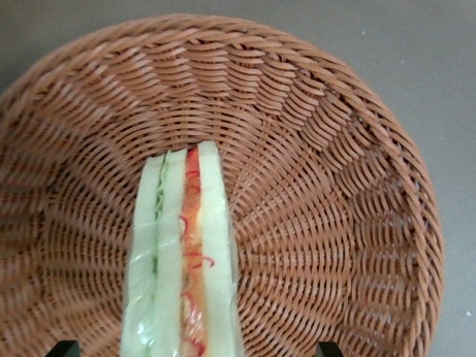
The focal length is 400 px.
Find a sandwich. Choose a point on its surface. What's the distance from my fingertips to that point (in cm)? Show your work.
Where the fingertips would meet: pixel (201, 347), depth ≈ 16.3 cm
Sandwich: pixel (180, 287), depth ≈ 18.4 cm
Forward = object depth − fingertip depth = 18.4 − 16.3 = 2.1 cm
Right of the fingertips ≈ -1.1 cm
Down from the fingertips ≈ -2.1 cm
Distance = √(forward² + right² + down²) = √(2.1² + (-1.1)² + (-2.1)²) = 3.2 cm
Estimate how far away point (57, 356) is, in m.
0.132
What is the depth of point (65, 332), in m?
0.279
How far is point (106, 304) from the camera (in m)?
0.276
